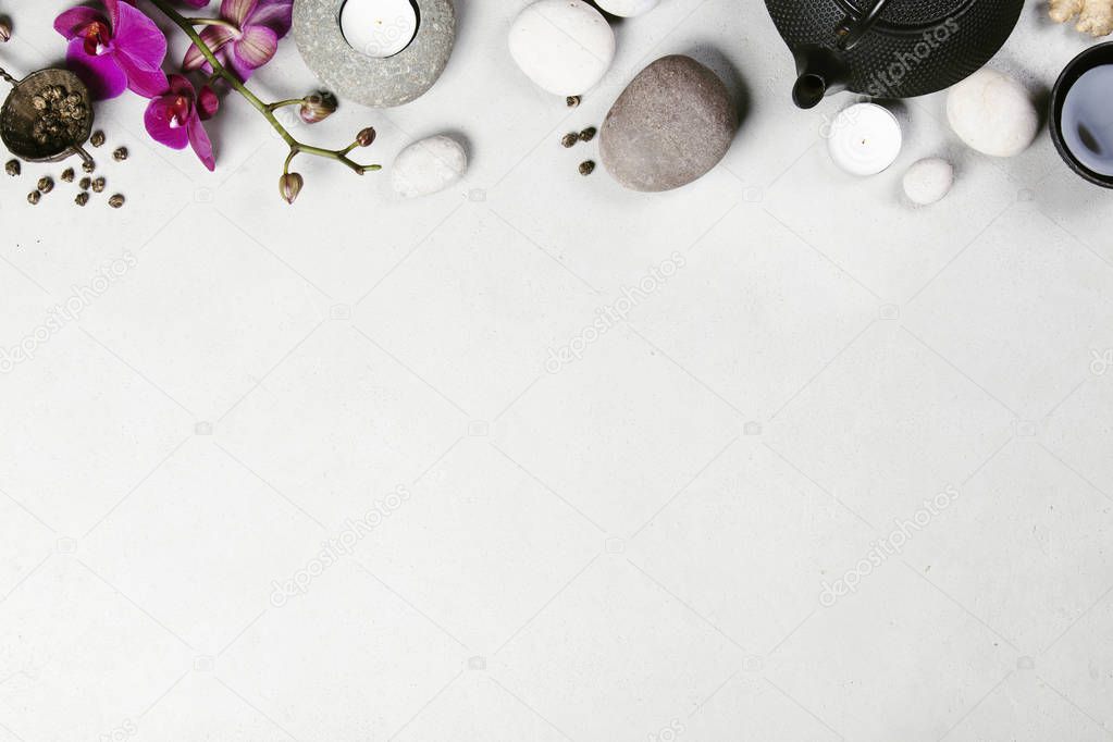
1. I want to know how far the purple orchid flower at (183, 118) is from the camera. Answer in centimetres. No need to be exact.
That's 66 centimetres.
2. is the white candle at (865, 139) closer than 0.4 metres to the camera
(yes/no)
No
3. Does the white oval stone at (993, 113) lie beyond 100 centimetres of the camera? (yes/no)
No
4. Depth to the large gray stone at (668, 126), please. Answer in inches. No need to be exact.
It's about 26 inches away.
